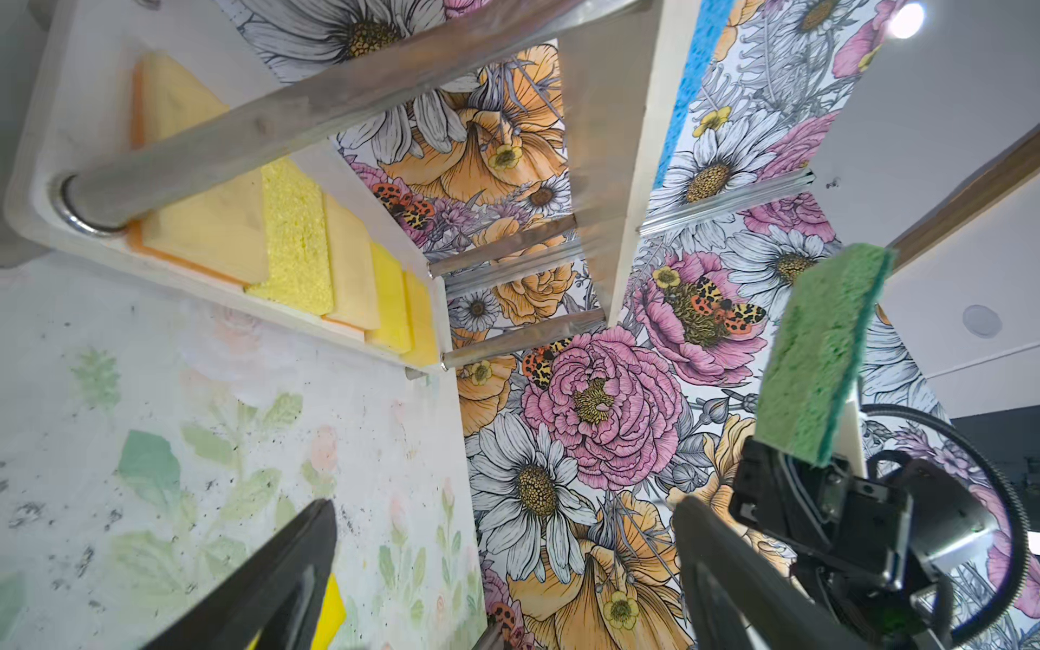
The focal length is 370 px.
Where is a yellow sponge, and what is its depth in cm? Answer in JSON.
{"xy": [391, 337], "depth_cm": 40.9}
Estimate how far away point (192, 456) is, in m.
0.26
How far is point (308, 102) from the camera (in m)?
0.15
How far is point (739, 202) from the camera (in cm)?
91.8
